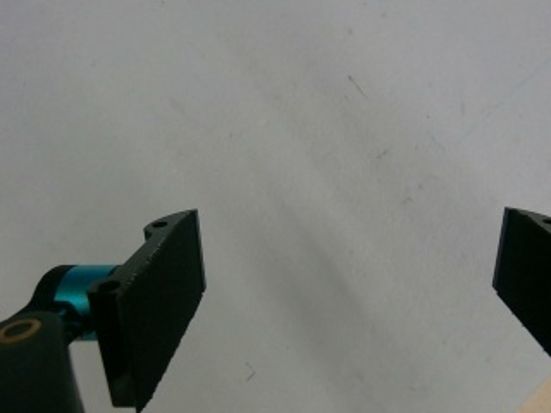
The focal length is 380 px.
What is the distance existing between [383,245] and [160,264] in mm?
134

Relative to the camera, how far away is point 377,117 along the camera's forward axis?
196 mm

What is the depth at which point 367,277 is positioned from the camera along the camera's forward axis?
186 millimetres

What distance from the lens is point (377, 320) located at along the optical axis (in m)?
0.184

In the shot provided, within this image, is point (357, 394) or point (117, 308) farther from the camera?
point (357, 394)

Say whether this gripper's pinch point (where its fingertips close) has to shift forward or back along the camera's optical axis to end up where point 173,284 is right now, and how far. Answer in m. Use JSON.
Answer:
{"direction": "back", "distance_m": 0.026}

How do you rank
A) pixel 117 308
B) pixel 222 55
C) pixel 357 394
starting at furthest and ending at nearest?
pixel 222 55, pixel 357 394, pixel 117 308

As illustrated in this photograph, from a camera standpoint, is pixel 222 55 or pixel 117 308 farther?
pixel 222 55

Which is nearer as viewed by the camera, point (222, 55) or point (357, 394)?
point (357, 394)

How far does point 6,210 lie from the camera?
193 mm

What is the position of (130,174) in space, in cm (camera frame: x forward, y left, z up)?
(19.4, 7.2, 1.6)

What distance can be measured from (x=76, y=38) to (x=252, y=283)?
156 millimetres

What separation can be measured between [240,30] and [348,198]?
10.8cm

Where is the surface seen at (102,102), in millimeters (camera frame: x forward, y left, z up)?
(199, 88, 53)

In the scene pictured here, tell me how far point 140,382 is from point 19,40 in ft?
0.683

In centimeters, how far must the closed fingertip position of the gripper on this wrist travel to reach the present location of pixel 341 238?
8.0

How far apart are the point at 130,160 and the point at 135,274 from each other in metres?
0.139

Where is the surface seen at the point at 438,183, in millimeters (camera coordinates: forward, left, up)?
(192, -86, 12)

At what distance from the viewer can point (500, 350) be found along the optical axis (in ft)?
0.594

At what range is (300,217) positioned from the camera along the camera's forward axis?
190 millimetres

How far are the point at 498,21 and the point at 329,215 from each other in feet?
0.489

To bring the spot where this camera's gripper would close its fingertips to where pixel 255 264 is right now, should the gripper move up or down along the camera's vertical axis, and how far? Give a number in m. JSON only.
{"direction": "down", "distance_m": 0.022}

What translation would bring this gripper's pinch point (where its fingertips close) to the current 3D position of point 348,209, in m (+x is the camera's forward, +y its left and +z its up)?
(0.079, -0.019, 0.005)

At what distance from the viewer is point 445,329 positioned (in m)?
0.183

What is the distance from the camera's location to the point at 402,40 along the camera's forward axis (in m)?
0.201

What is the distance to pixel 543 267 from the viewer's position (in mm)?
79

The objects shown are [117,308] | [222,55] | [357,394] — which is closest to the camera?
[117,308]
